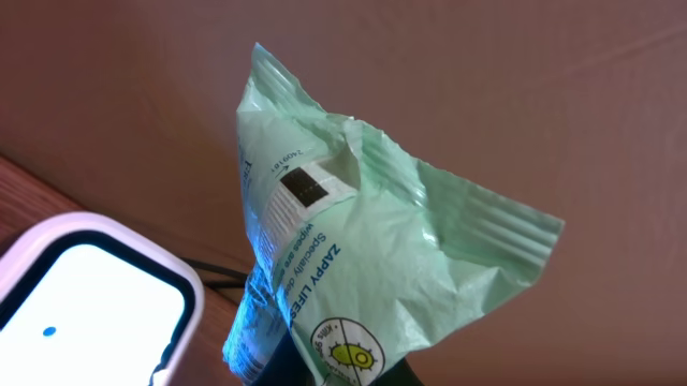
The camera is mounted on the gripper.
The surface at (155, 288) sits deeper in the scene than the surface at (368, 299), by 9.7 centimeters.
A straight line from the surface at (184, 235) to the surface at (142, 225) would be 2.9 centimeters long.
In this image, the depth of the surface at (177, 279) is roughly 17.3 centimeters.
